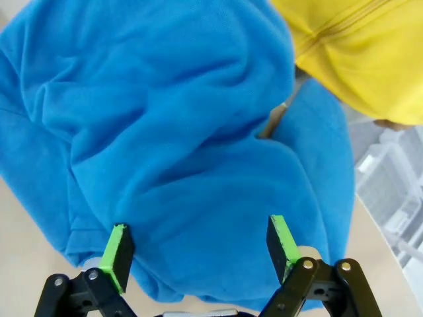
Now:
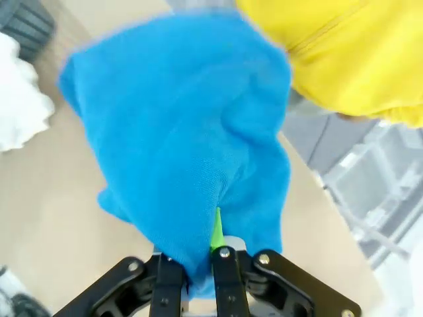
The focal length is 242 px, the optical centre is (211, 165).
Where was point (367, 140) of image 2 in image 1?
[383, 139]
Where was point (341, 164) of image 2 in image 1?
[360, 169]
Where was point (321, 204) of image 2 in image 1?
[382, 261]
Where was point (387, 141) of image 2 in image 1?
[404, 139]
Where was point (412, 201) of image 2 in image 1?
out of view
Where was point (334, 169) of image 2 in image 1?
hidden
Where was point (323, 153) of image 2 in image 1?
hidden
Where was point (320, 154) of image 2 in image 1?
hidden
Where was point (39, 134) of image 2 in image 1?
out of view
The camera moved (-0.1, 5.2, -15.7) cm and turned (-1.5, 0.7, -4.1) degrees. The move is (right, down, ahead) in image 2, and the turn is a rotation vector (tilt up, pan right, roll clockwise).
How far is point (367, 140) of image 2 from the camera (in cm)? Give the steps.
Match in image 1: (383, 139)
Lens distortion: too large to triangulate
Depth by eye: about 121.1 cm
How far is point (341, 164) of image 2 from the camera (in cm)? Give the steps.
Match in image 1: (360, 169)
Lens distortion: too large to triangulate
Depth by eye: about 122.4 cm
